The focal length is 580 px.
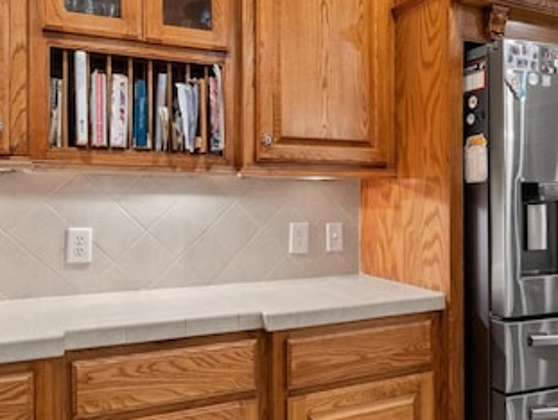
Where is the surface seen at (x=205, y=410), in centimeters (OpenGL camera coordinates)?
(-20, -58, -175)

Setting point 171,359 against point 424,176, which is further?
point 424,176

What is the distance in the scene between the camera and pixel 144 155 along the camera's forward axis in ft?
6.57

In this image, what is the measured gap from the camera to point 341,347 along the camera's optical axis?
1851mm

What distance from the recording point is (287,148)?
2.07 m

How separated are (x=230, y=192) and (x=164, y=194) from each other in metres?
0.25

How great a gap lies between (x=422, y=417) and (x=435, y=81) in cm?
116

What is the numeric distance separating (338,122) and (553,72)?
2.53ft

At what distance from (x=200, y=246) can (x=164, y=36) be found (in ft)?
2.58

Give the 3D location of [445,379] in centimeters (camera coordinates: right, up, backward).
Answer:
(58, -59, -197)

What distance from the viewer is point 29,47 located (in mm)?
1865

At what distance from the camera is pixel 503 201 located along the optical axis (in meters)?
1.83

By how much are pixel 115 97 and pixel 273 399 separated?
3.51 ft

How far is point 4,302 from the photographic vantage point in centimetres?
211

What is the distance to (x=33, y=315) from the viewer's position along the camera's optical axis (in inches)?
74.2

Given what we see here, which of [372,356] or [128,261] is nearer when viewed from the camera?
[372,356]

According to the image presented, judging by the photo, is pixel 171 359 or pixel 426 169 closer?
pixel 171 359

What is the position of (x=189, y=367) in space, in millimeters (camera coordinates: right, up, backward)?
(-243, -446, -1729)

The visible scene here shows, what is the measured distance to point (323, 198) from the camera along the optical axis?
248cm

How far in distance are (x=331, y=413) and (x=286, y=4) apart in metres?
1.38

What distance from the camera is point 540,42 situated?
2.05m
